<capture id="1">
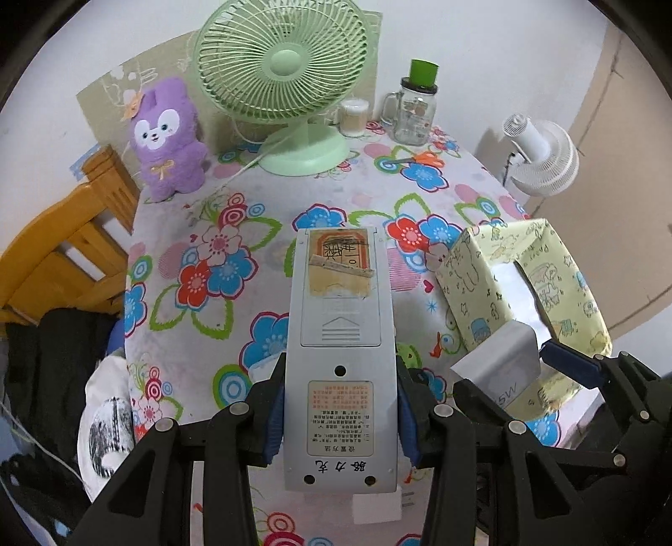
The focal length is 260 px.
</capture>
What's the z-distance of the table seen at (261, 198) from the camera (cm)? Maybe 38.4 centimeters.
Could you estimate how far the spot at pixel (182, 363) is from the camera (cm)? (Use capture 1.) The camera is 26.2 centimeters from the spot at pixel (182, 363).
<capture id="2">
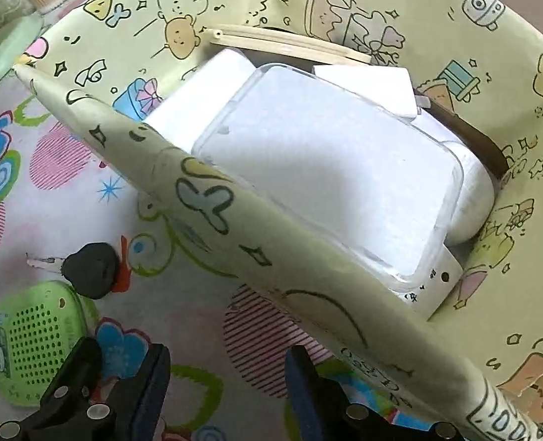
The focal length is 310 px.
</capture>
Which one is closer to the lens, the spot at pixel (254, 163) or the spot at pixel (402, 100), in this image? The spot at pixel (254, 163) is closer.
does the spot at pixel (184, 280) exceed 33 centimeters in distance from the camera no
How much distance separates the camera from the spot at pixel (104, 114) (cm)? 6.3 centimeters.
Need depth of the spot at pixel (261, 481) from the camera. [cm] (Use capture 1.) 20.8 centimeters from the camera.
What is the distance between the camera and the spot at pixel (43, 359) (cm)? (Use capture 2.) That's 12.4 centimeters.
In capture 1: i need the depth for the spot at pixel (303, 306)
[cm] 10.8 centimeters, roughly.
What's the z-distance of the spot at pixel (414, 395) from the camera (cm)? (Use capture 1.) 8.8 centimeters, roughly.
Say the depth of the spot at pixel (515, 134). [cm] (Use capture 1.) Maybe 50.5 centimeters.
